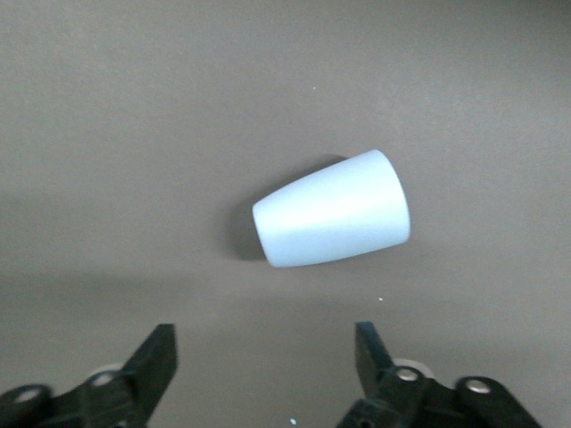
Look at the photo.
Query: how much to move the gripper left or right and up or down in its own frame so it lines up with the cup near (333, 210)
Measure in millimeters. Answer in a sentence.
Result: To line the gripper up with the cup near (333, 210) in its own frame, it should move 41 millimeters right and 60 millimeters up.
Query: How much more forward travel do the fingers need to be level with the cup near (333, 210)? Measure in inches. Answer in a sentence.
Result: Depth-wise, along the approach, the cup near (333, 210) lies in front of the fingers by 3 inches.
